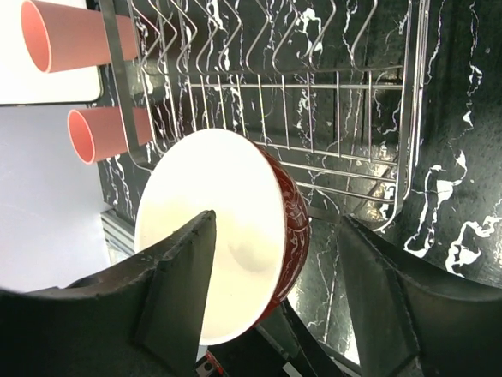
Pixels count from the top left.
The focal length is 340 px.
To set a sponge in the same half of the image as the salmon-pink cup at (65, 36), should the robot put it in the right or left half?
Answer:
left
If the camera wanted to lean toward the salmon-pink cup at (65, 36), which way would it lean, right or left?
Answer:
left
